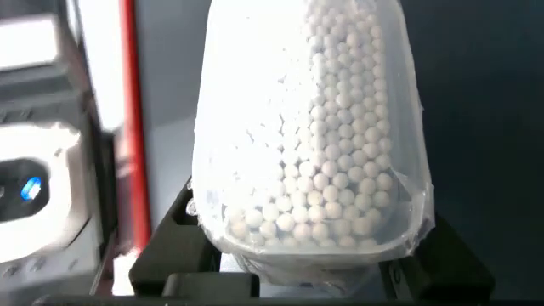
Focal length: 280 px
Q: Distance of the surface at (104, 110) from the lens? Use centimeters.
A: 35.4 cm
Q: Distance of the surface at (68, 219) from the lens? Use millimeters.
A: 301 mm
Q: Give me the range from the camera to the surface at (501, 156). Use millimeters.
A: 159 mm
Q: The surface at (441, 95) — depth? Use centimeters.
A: 16.6 cm
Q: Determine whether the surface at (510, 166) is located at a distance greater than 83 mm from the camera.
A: yes
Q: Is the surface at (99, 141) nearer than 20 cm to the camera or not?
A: no
